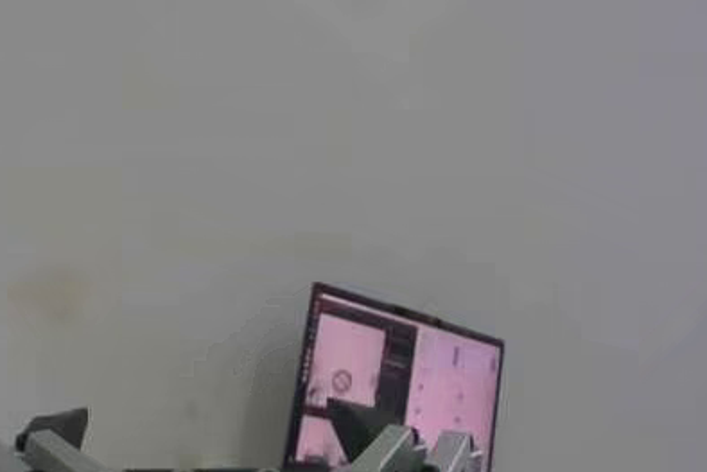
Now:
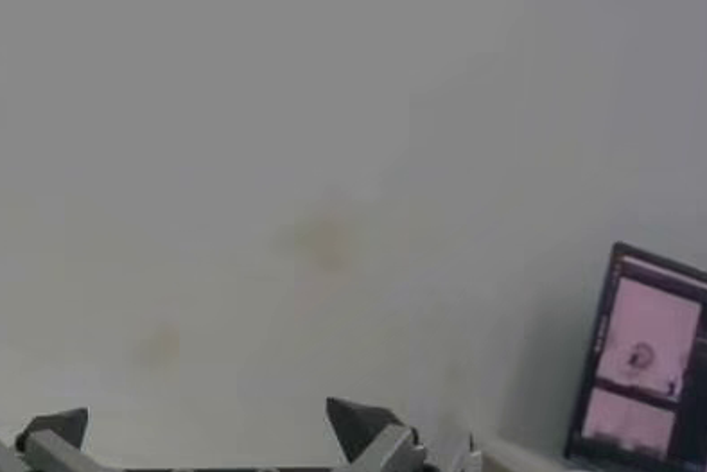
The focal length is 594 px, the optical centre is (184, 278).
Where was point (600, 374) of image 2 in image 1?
[308, 401]
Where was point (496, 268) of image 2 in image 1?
[222, 309]
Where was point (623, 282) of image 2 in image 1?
[322, 317]
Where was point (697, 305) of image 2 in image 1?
[382, 333]
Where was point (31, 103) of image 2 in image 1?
out of view
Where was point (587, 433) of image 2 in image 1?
[299, 457]
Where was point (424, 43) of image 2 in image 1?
[142, 101]
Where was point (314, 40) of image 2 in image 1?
[34, 94]
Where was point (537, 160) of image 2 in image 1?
[252, 208]
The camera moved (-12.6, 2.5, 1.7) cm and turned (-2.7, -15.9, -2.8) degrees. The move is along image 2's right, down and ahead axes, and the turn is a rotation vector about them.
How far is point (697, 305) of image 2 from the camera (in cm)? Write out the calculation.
Same point in image 1: (382, 333)
Lens distortion: too large to triangulate
Estimated depth: about 69.5 cm
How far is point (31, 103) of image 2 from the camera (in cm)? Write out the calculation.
Same point in image 1: out of view, so can't triangulate
Estimated depth: about 69.4 cm
